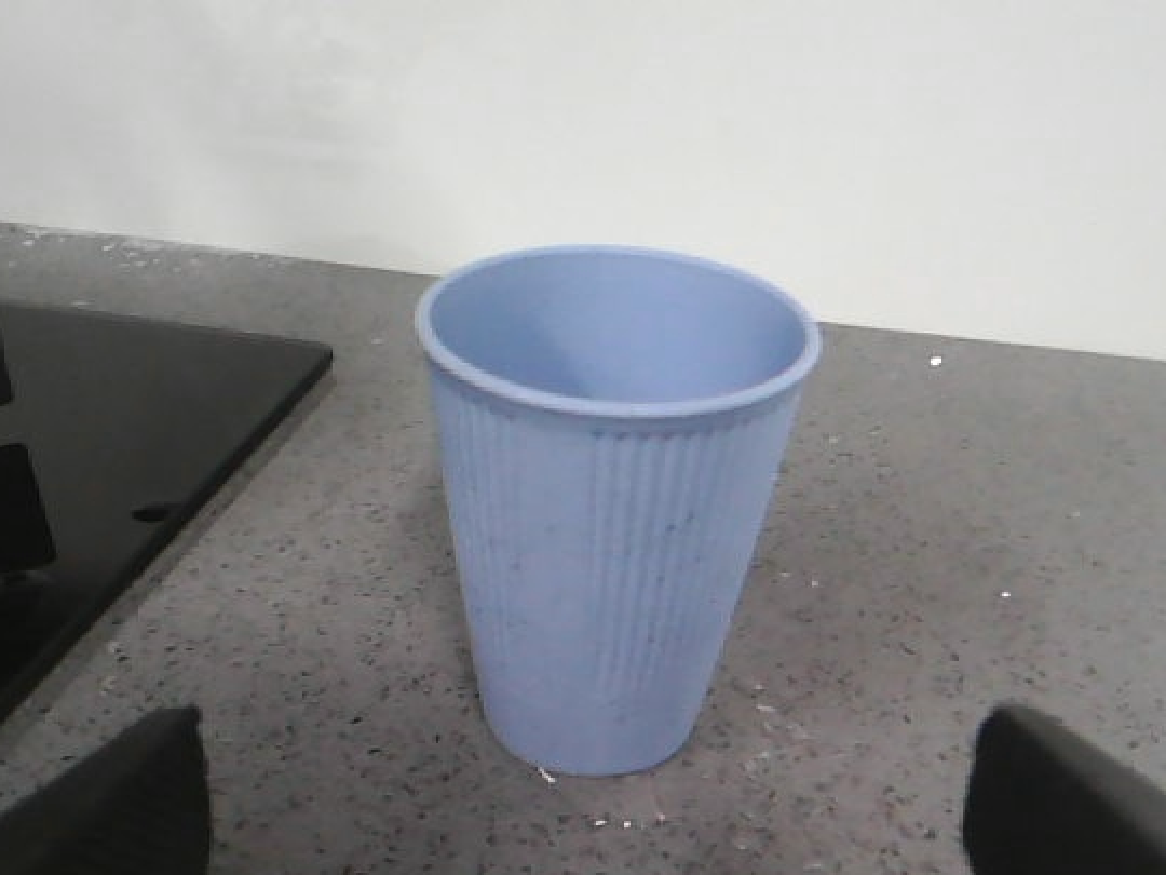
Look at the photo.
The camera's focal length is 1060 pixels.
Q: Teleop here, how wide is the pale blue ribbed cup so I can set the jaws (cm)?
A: The real width of the pale blue ribbed cup is roughly 6.7 cm.
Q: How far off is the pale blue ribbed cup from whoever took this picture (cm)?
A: The camera depth at the pale blue ribbed cup is 25.1 cm.
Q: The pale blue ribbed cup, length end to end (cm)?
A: The maximum extent of the pale blue ribbed cup is roughly 11.9 cm.
